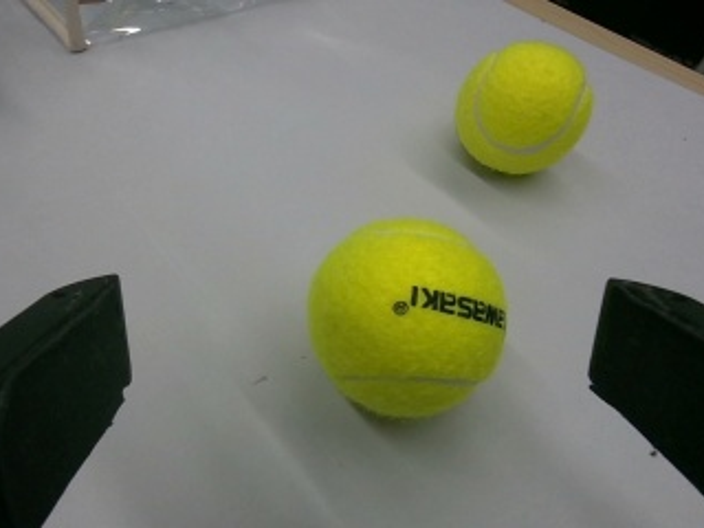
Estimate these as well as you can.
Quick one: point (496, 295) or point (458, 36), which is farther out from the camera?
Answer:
point (458, 36)
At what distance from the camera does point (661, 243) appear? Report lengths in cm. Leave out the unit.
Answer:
26.3
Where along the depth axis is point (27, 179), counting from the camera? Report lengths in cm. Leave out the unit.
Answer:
22.4
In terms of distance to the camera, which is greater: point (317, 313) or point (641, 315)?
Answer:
point (317, 313)
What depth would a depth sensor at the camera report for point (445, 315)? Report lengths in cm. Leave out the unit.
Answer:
13.9
